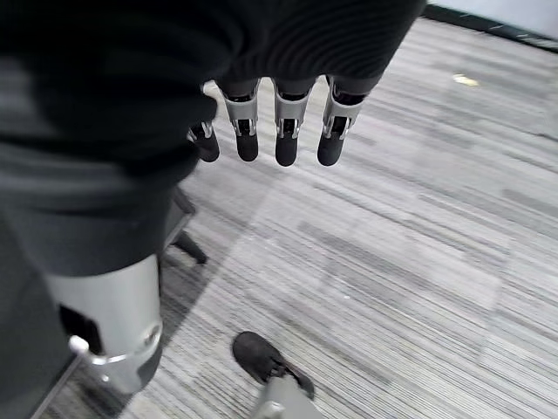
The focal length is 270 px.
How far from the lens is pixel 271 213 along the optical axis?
66.2cm

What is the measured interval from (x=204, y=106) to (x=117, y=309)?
5.9cm

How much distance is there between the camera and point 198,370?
532 millimetres

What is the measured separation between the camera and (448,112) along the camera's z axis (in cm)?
75.8

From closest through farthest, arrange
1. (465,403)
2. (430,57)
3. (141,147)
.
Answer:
(141,147)
(465,403)
(430,57)

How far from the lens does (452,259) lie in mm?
576

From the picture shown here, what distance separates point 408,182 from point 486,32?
2.247 ft

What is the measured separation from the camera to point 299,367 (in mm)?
513

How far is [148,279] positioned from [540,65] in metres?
1.246

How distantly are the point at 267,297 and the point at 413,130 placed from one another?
59.1cm

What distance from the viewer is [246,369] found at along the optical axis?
51.6 centimetres

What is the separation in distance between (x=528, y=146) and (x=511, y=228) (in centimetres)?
26.1

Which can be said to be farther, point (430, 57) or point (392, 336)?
point (430, 57)

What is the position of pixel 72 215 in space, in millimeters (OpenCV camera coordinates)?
(-39, -1, 57)

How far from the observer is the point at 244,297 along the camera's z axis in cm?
58.0

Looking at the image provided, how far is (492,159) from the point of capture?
679 mm

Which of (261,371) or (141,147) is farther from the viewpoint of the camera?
(261,371)

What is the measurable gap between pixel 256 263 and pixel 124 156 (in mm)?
565

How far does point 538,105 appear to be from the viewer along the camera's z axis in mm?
746

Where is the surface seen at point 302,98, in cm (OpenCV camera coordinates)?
(1.9, -6.2, 13.6)

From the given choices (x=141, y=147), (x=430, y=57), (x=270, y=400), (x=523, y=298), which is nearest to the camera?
(x=141, y=147)

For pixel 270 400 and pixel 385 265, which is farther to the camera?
pixel 385 265

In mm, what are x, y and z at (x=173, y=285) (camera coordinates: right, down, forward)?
(-202, 140, 605)
